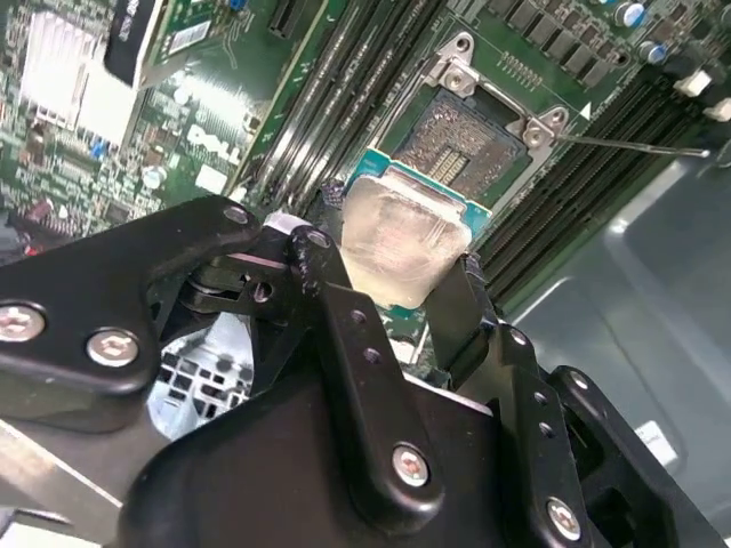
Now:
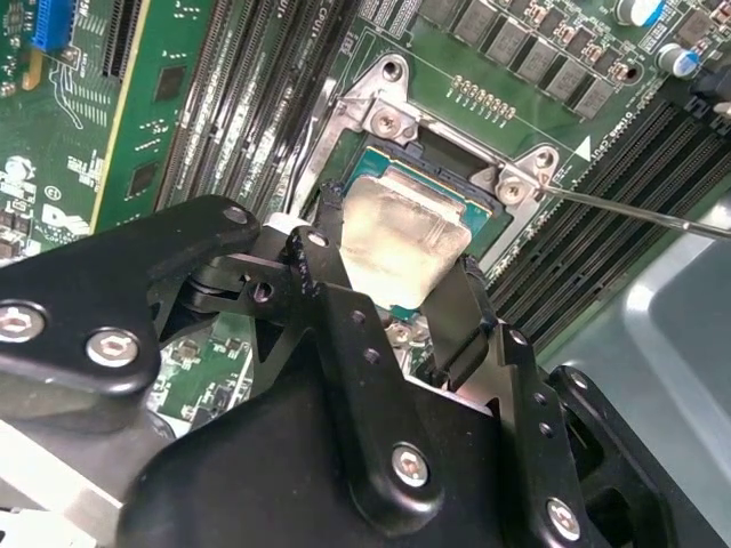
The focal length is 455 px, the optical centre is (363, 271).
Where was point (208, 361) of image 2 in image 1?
hidden
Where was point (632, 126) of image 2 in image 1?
[619, 97]
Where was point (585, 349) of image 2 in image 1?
[578, 268]
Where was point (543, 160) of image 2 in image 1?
[557, 117]
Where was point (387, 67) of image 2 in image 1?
[460, 42]
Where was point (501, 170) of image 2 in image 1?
[529, 121]
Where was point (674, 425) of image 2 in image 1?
[636, 304]
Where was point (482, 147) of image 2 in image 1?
[516, 104]
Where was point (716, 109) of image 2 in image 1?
[675, 85]
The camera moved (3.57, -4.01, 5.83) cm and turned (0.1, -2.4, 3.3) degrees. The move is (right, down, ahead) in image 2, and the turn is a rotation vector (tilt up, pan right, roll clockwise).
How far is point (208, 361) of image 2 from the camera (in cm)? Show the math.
In image 1: hidden, so can't triangulate
Estimated depth ≈ 19.9 cm
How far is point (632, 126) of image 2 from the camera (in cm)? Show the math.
In image 1: (619, 97)
Lens distortion: small
Without the rotation = (619, 97) rotated by (-0.1, 2.4, -3.3) degrees = (634, 78)
Parallax in y = 78 - 126 = -48 px
Pixels from centre = 78 - 271 = -193 px
Depth = (focal length × move down - pixels from centre × move ahead) / parallax = (455 × (-4.01) - (-193) × 5.83) / (-48) = (-1824.55 - (-1125.19)) / (-48) = -699.36 / (-48) = 14.6 cm
